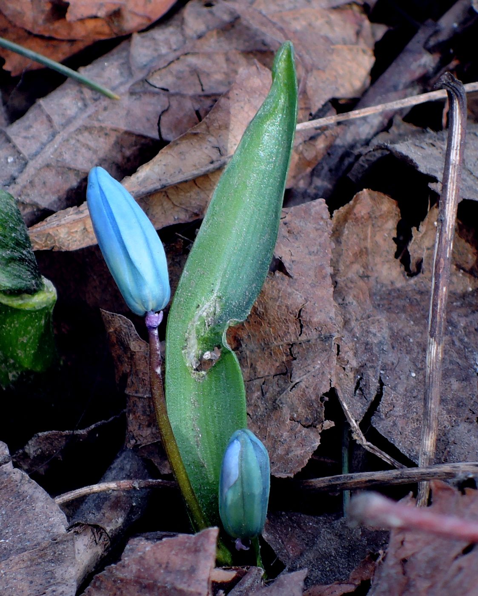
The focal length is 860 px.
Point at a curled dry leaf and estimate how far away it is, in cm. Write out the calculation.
Pixel: (173, 170)
Opposite edges: (35, 249), (268, 83)
Size in pixels = sqrt((268 - 35)**2 + (249 - 83)**2) = 286 px
Real size ~ 3.7 cm
Depth = focal length * real size / size in pixels = 860 * 3.7 / 286 = 11.1 cm
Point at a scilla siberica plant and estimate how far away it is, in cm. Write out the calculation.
Pixel: (209, 313)
Opposite edges: (220, 560), (288, 41)
Size in pixels = sqrt((288 - 220)**2 + (560 - 41)**2) = 523 px
Real size ~ 5.3 cm
Depth = focal length * real size / size in pixels = 860 * 5.3 / 523 = 8.7 cm
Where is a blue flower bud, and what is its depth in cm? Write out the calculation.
Pixel: (128, 244)
Opposite edges: (95, 167), (156, 310)
Size in pixels = sqrt((156 - 95)**2 + (310 - 167)**2) = 155 px
Real size ~ 1.5 cm
Depth = focal length * real size / size in pixels = 860 * 1.5 / 155 = 8.3 cm
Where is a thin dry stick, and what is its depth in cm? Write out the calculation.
Pixel: (440, 272)
Opposite edges: (422, 505), (455, 78)
Size in pixels = sqrt((455 - 422)**2 + (505 - 78)**2) = 428 px
Real size ~ 4.7 cm
Depth = focal length * real size / size in pixels = 860 * 4.7 / 428 = 9.4 cm
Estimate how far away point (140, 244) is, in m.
0.084
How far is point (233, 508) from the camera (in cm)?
8.1
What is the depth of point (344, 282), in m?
0.103
